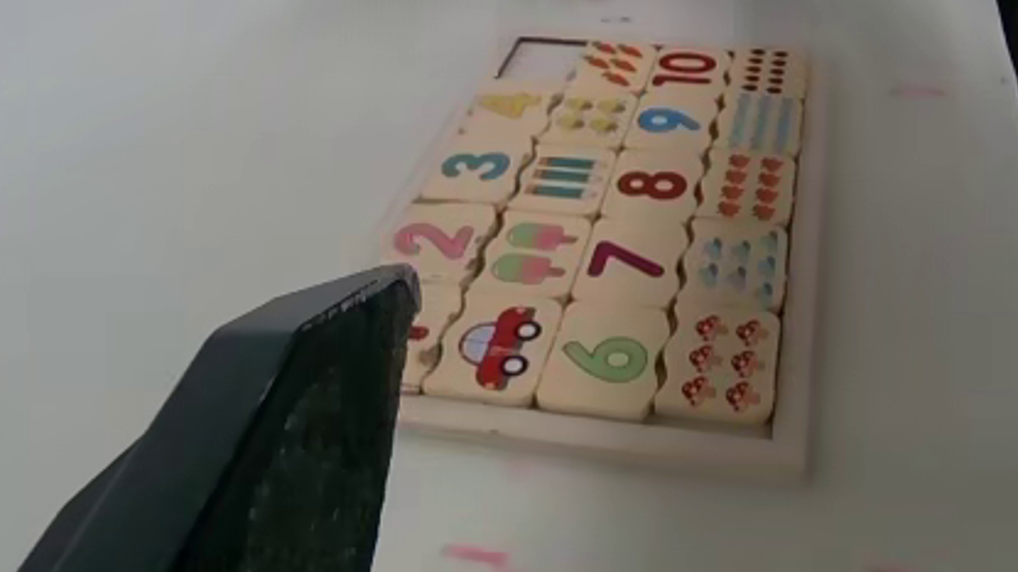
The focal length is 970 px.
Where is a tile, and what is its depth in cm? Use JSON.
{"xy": [602, 364], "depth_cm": 24.1}
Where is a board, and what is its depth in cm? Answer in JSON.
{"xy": [636, 224], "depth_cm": 28.3}
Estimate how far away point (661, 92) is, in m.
0.34
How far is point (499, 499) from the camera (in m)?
0.21
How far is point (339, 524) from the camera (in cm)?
7.7
